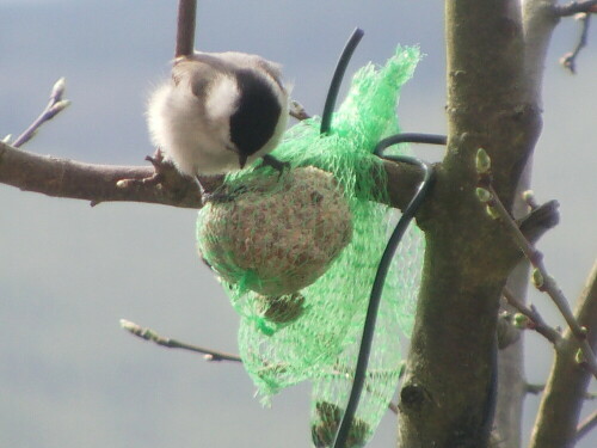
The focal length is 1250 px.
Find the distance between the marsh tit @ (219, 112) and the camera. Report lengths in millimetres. 535 mm or so.
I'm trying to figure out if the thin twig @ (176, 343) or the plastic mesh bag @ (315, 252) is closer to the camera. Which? The plastic mesh bag is in front.
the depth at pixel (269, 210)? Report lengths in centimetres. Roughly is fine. Roughly 43 cm from the viewpoint.
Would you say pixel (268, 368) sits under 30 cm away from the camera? No.
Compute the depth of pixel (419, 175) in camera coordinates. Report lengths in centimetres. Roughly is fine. 45 cm, roughly.
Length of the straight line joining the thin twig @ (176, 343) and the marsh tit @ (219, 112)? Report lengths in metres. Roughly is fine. That's roughly 0.10 m.
